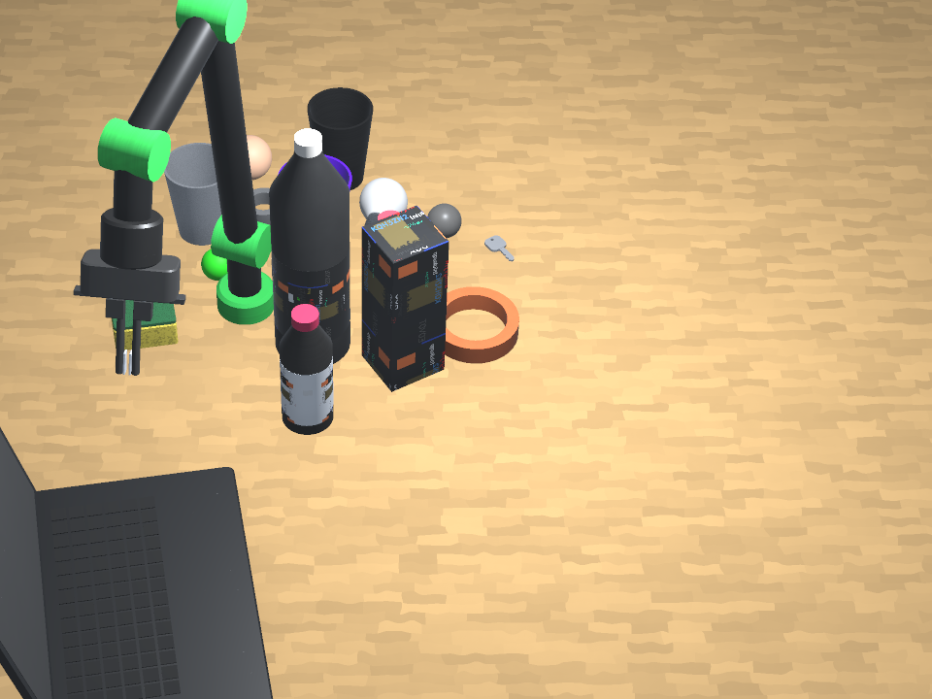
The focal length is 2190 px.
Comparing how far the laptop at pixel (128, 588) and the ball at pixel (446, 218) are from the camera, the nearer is the laptop.
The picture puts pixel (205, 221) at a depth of 2.64 meters.
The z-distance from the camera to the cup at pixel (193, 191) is 2.60 meters.
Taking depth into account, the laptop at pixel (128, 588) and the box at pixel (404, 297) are 0.44 meters apart.
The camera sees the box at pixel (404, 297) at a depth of 2.42 meters.
